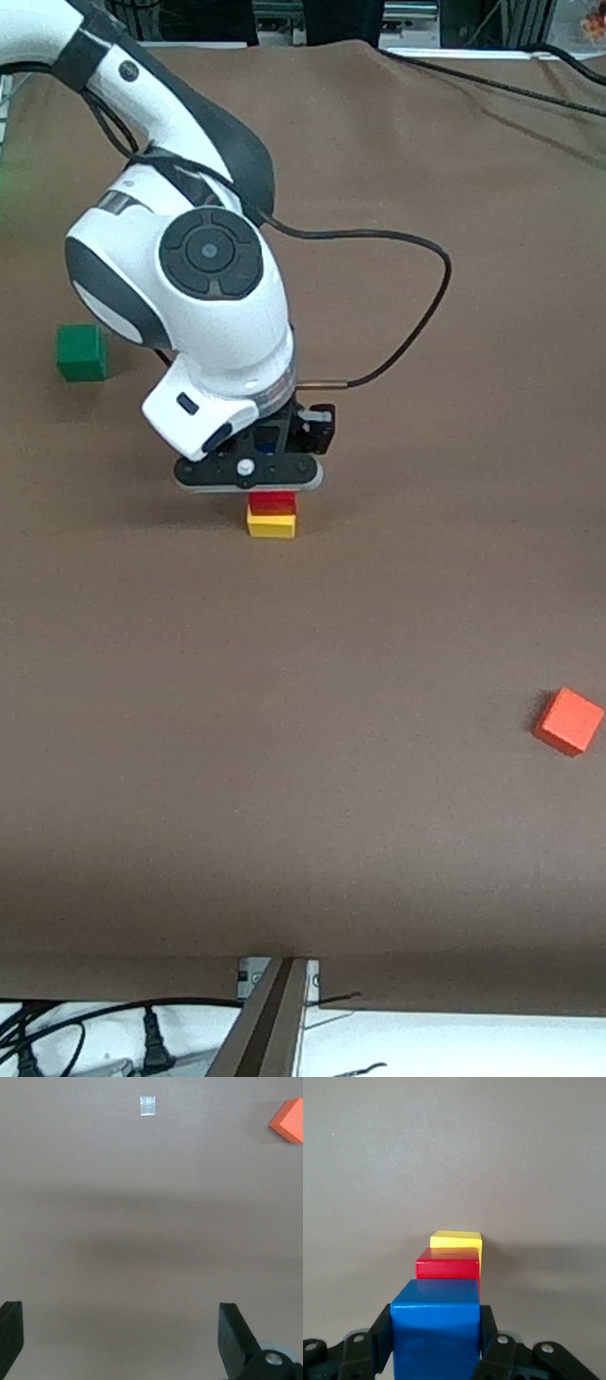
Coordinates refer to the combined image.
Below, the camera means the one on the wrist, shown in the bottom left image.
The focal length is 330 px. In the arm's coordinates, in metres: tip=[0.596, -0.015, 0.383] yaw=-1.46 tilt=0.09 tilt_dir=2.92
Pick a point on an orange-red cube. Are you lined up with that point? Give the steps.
Orange-red cube: pixel (297, 1120)
Spot straight below the gripper: (143, 1181)
Gap right in the picture ≈ 0.228 m
Gap up in the picture ≈ 0.095 m
Picture right, in the arm's axes = (cos(yaw), sin(yaw)) = (cos(-1.46), sin(-1.46)) = (0.111, -0.994)
Picture up, in the arm's axes = (-sin(yaw), cos(yaw)) = (0.994, 0.111)
Move = gap right × picture right + gap up × picture up = 0.228 × (0.111, -0.994) + 0.095 × (0.994, 0.111) = (0.120, -0.216) m
Target = tip + move = (0.596, -0.015) + (0.120, -0.216) = (0.716, -0.231) m
Length of the move = √(0.120² + (-0.216)²) = 0.247 m
Lined up (within 0.02 m)? 0.247 ≥ 0.02, so no
